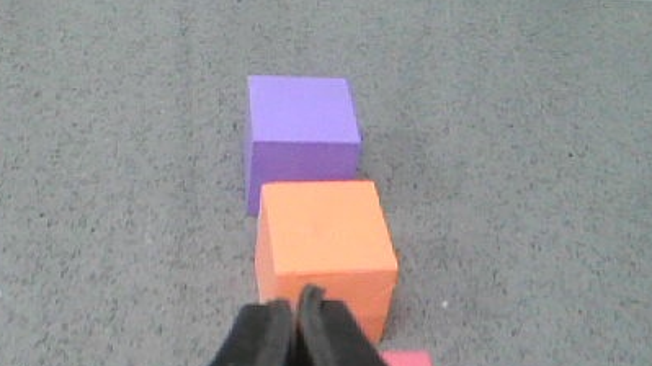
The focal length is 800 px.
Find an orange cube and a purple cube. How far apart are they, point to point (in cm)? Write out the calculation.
Orange cube: pixel (321, 229), depth ≈ 38.8 cm
Purple cube: pixel (303, 131), depth ≈ 44.3 cm
Difference across the image ≈ 5.1 cm
Depth difference = 44.3 - 38.8 = 5.5 cm
Total distance = sqrt(difference across the image^2 + depth difference^2) = sqrt(5.1^2 + 5.5^2) = 7.5 cm
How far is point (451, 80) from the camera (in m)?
0.593
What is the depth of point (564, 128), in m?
0.567
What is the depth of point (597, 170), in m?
0.538
